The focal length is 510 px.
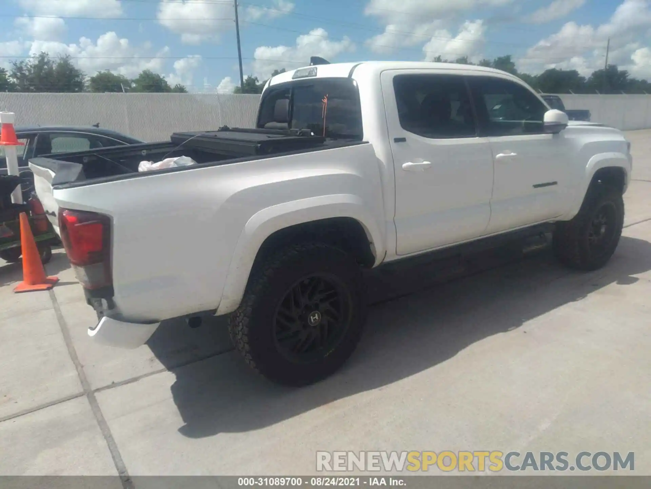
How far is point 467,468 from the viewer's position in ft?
8.53

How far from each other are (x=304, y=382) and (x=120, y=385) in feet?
4.18

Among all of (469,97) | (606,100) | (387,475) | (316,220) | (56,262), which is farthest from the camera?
(606,100)

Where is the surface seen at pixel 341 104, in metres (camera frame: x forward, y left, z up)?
(3.70, -0.12, 1.02)

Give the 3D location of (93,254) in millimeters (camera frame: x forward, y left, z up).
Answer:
(2545, 1164, -50)

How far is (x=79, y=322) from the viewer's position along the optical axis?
4461 millimetres

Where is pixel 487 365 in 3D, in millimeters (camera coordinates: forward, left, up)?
(3518, -1123, -834)

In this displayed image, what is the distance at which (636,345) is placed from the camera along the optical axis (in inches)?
147

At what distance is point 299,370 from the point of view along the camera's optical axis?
3.25m

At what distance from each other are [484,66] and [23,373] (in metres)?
4.38

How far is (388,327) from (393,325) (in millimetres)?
62

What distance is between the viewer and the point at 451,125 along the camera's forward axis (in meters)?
3.88

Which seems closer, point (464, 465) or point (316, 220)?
point (464, 465)

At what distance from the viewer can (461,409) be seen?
9.96 feet

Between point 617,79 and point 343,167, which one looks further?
point 617,79

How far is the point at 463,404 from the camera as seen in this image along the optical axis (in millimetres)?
3080

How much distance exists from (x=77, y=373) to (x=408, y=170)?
2751mm

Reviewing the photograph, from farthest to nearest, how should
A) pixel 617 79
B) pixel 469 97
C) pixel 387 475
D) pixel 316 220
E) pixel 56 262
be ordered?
pixel 617 79 > pixel 56 262 > pixel 469 97 > pixel 316 220 > pixel 387 475

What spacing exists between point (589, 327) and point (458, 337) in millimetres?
1057

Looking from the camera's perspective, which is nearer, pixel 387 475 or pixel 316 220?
pixel 387 475

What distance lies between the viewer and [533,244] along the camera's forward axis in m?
4.71

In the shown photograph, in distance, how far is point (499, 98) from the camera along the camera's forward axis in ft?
14.3

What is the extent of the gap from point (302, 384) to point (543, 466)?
1467 millimetres
